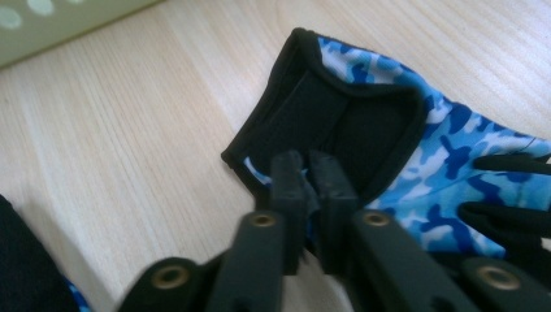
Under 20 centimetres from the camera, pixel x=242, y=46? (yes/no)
Yes.
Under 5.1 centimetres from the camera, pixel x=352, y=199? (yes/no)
No.
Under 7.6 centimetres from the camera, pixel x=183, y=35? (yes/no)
No.
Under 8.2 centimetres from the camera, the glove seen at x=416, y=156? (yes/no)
No.
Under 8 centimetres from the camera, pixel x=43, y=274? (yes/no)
No.
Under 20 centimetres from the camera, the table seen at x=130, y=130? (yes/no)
Yes.
